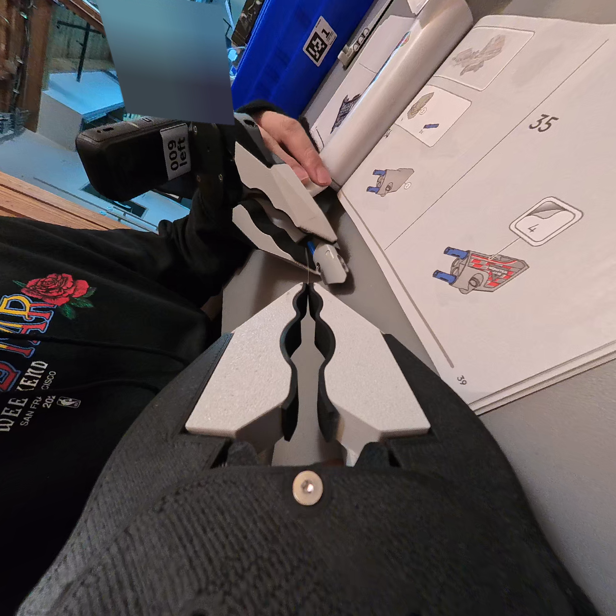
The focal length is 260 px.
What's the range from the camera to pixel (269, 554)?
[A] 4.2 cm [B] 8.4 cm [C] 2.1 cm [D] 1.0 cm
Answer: A
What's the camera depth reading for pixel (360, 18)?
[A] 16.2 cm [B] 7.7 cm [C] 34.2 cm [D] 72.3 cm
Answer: C
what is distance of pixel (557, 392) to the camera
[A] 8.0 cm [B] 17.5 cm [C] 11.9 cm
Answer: A
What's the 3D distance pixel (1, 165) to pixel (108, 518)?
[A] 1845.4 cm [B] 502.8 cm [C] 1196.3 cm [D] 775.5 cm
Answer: B
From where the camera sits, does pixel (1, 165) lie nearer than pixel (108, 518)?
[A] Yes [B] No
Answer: B
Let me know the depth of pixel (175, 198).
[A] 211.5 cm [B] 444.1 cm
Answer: B
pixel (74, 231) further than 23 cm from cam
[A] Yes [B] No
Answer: A
